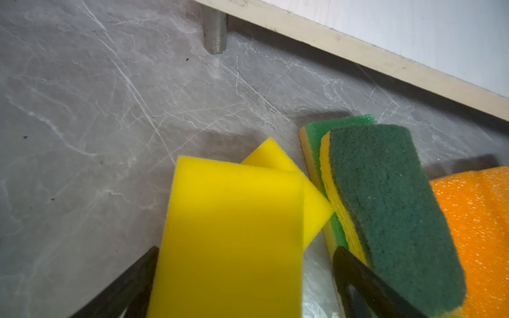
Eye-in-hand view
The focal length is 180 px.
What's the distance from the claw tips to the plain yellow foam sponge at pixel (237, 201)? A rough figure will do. 30 millimeters
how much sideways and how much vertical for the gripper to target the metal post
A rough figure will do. left by 26 millimeters, up by 117 millimeters
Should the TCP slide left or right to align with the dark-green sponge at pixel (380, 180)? right
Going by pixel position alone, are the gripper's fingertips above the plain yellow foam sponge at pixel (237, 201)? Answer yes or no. no
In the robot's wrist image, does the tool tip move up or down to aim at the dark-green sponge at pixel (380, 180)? up
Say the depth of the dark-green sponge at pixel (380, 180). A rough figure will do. 119 millimeters
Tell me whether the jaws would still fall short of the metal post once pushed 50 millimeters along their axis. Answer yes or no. yes
